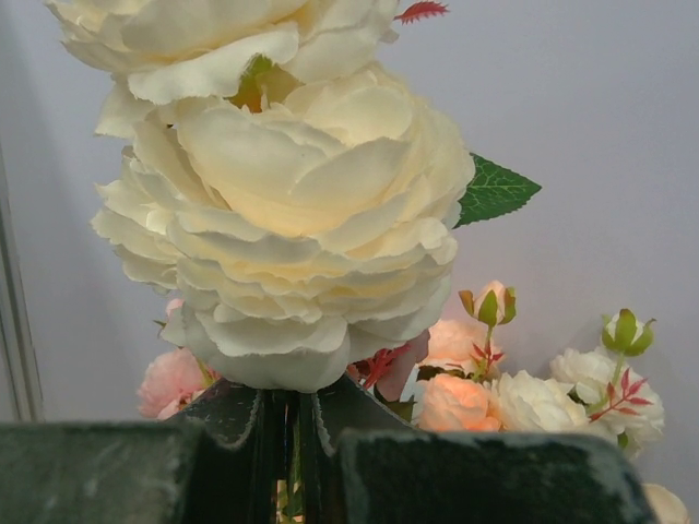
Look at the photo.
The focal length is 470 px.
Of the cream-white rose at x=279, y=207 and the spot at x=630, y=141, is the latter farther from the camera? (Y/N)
Y.
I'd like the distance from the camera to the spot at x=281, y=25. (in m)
The camera is 0.080 m from the spot at x=281, y=25.
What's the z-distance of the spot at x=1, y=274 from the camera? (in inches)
Its depth is about 24.0 in.
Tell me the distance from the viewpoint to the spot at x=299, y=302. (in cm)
8.2 cm from the camera.
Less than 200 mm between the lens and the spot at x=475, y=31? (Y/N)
N.
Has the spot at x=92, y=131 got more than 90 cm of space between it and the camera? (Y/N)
N.
